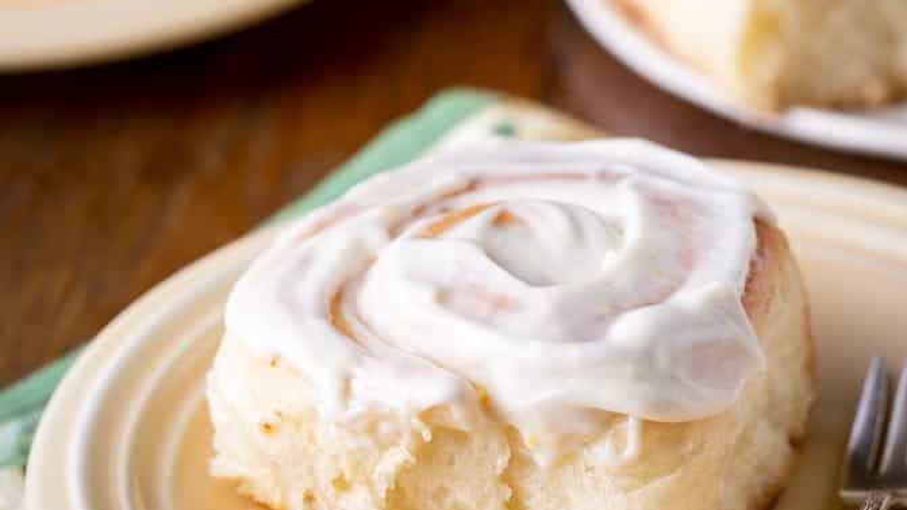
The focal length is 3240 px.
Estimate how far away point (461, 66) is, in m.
0.711
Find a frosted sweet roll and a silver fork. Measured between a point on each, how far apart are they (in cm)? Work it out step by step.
Frosted sweet roll: pixel (519, 379), depth ~ 47.2 cm
Silver fork: pixel (876, 493), depth ~ 50.2 cm
Gap in the image plane ~ 5.9 cm
Depth gap = 50.2 - 47.2 = 3.0 cm
Distance = sqrt(gap in the image plane**2 + depth gap**2) = sqrt(5.9**2 + 3.0**2) = 6.6 cm
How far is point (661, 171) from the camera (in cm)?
52.8
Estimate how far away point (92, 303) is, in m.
0.613
